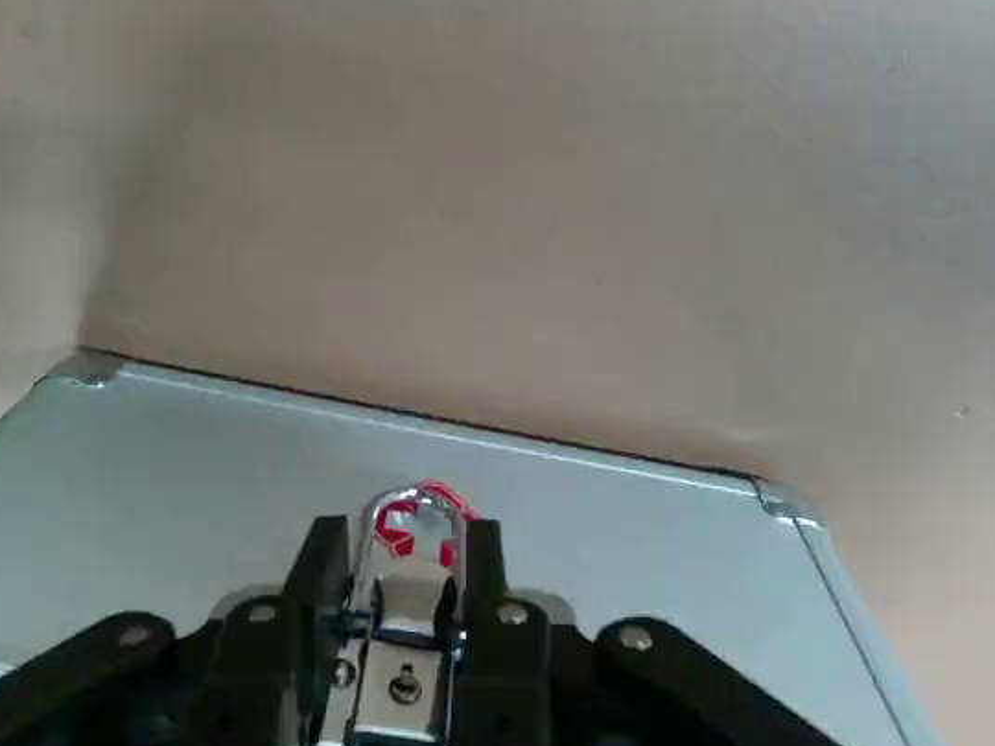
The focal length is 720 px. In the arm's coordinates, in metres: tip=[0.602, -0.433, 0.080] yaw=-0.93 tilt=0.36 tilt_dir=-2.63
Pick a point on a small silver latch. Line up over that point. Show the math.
Small silver latch: pixel (400, 684)
Where the gripper would land: (437, 364)
Error right in the image ≈ 0.001 m
Error up in the image ≈ -0.011 m
Image right, in the arm's axes = (cos(yaw), sin(yaw)) = (cos(-0.93), sin(-0.93)) = (0.598, -0.802)
Image up, in the arm's axes = (-sin(yaw), cos(yaw)) = (0.802, 0.598)
Move = error right × image right + error up × image up = 0.001 × (0.598, -0.802) + (-0.011) × (0.802, 0.598) = (-0.008, -0.007) m
New position = tip + move = (0.602, -0.433) + (-0.008, -0.007) = (0.594, -0.440) m
Distance to move = √((-0.008)² + (-0.007)²) = 0.011 m
Lined up already (within 0.02 m)? 0.011 < 0.02, so yes
